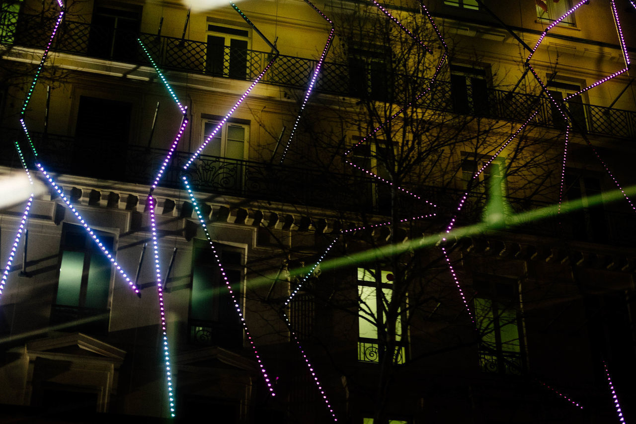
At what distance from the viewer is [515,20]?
21438mm

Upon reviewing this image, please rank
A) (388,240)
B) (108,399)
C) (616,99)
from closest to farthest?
(108,399) < (388,240) < (616,99)

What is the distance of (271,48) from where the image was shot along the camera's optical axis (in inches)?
744

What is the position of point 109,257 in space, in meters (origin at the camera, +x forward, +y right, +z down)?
(14.90, -3.82, 0.84)

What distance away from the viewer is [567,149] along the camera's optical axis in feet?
62.7

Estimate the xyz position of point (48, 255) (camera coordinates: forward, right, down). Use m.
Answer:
(14.80, -4.91, 0.79)

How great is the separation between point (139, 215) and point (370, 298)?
495 cm

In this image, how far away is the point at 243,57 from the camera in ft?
60.8

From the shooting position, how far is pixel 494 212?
17156 mm

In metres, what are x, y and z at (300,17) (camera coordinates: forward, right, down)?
(19.64, -0.41, -4.70)

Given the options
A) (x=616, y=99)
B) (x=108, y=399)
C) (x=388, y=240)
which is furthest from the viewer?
(x=616, y=99)

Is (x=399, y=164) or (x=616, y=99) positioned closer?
(x=399, y=164)

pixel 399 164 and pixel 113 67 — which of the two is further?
pixel 113 67

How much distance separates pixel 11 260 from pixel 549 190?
1160cm

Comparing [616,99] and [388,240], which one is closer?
[388,240]

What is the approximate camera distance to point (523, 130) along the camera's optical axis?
16609mm

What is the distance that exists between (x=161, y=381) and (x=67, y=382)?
5.14 ft

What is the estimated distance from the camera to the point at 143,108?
17.3 metres

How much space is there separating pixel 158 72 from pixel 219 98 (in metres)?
1.41

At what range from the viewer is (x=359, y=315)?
1290 centimetres

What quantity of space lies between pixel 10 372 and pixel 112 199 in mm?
3727

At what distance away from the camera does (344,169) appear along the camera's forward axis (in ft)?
53.7

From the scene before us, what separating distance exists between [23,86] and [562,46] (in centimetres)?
1322
